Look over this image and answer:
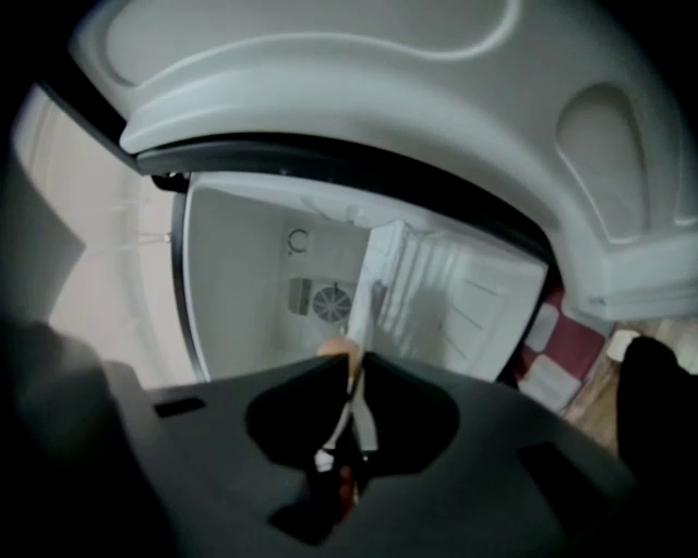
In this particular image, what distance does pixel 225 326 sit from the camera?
183mm

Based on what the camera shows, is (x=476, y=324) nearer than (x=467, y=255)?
Yes

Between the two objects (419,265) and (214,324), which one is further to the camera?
(419,265)

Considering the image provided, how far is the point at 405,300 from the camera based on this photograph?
13.98 inches

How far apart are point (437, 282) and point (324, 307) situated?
25.5 cm

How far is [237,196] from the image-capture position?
0.156m

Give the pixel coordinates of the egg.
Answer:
[336,348]

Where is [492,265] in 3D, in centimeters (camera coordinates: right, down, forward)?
(22.5, -1.7, 21.6)

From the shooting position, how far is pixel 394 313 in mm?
364

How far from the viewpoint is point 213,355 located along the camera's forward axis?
16.0 centimetres

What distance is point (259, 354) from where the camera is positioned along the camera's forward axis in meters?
0.288

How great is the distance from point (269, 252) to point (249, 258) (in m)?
0.060

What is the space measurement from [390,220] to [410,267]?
0.690ft

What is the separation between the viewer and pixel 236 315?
0.205 m

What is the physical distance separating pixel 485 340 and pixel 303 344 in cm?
37.3

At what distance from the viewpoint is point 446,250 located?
321 mm

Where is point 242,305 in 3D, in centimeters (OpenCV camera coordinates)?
(-16.6, 4.5, 22.0)

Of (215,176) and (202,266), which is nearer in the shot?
(215,176)
